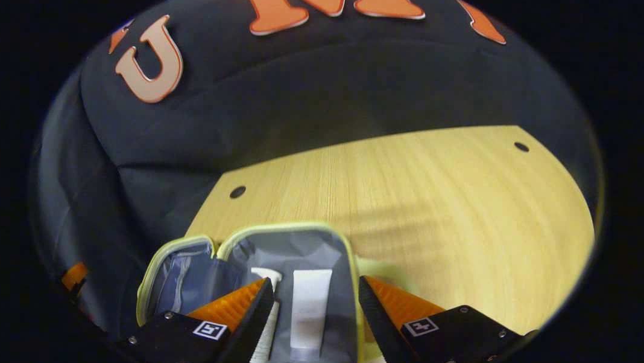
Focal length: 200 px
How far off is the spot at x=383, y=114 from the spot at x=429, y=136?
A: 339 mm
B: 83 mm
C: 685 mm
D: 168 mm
D
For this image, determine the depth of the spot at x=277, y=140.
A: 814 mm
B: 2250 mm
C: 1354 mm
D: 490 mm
D
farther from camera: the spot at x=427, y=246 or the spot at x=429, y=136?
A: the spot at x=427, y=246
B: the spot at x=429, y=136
B
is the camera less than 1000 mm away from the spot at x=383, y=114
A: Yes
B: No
A
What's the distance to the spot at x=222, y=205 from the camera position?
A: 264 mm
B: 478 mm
B
